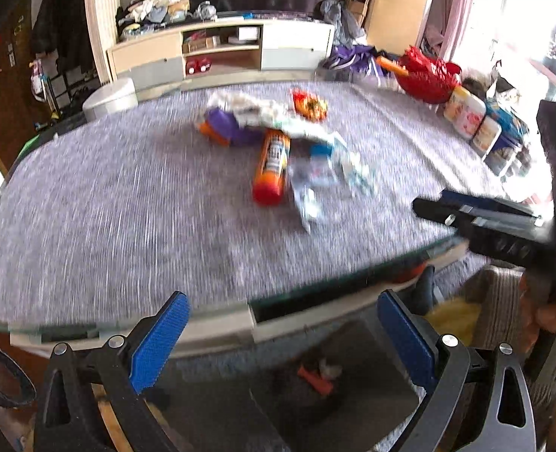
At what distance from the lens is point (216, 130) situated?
0.800 feet

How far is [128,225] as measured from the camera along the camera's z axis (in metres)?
0.190

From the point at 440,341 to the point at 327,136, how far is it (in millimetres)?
233

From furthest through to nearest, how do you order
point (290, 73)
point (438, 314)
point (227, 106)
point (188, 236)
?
point (290, 73), point (438, 314), point (227, 106), point (188, 236)

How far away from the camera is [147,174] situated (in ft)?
0.753

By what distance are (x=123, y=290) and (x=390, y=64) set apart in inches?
25.62

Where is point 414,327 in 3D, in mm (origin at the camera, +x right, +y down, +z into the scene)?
(52, 39, 71)

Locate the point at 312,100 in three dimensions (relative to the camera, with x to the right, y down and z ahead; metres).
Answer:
(0.042, -0.157, 0.258)

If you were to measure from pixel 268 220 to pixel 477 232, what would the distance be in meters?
0.162

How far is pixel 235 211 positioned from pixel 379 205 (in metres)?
0.145

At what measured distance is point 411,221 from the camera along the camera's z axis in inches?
8.43

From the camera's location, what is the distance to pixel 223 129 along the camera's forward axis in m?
0.240

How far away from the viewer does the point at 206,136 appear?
27.5 centimetres

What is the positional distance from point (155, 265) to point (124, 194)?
10.3 cm

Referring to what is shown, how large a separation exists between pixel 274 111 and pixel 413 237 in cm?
19.7

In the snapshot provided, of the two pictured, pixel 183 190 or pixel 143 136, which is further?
pixel 143 136

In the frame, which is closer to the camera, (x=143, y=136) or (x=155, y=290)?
(x=155, y=290)

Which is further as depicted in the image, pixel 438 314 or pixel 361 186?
pixel 438 314

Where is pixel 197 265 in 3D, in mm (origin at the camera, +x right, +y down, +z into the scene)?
(-63, 31, 173)

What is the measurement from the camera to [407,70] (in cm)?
43.5

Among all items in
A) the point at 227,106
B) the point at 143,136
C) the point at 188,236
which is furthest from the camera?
the point at 143,136

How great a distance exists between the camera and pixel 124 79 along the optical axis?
0.918 m

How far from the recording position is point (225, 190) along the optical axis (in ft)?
0.725
